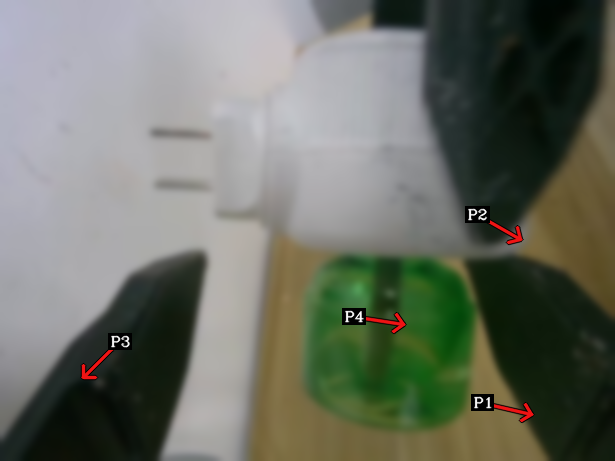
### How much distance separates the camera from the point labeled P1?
2.8 in

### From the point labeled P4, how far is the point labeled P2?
1.7 in

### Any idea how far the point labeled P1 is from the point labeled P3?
3.1 in

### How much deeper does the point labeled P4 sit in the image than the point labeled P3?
1.7 in

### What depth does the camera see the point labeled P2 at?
2.6 in

